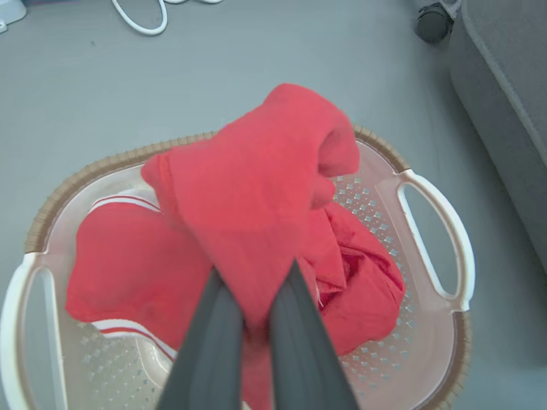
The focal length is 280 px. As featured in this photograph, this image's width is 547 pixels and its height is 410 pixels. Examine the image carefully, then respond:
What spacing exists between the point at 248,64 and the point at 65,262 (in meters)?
0.372

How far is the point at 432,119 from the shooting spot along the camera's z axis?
455 millimetres

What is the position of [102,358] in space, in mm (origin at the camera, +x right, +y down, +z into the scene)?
(-141, 127, 222)

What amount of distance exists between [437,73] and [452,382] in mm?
492

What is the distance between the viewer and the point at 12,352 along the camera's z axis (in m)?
0.144

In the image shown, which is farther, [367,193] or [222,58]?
[222,58]

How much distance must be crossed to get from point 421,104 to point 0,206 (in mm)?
624

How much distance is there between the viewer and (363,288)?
0.213m

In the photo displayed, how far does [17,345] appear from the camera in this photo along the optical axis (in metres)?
0.147

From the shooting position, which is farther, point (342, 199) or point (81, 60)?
point (81, 60)

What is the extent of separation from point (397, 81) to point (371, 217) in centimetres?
32.4

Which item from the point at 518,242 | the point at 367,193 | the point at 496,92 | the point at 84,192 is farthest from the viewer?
the point at 518,242

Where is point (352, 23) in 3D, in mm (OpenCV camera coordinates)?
(144, -328, 490)

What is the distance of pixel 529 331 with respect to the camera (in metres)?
0.377

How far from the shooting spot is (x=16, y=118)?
34.9 cm

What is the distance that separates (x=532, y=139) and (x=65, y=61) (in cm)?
61.9

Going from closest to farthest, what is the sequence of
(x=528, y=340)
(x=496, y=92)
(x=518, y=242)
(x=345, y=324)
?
(x=345, y=324)
(x=496, y=92)
(x=528, y=340)
(x=518, y=242)

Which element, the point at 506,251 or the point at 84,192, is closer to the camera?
the point at 84,192

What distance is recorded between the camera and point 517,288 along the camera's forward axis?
1.285 ft

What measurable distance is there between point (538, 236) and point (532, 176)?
0.259ft

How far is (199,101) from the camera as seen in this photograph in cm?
39.8

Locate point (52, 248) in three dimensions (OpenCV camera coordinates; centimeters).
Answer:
(-15.4, 3.1, 18.4)

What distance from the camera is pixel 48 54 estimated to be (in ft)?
1.251
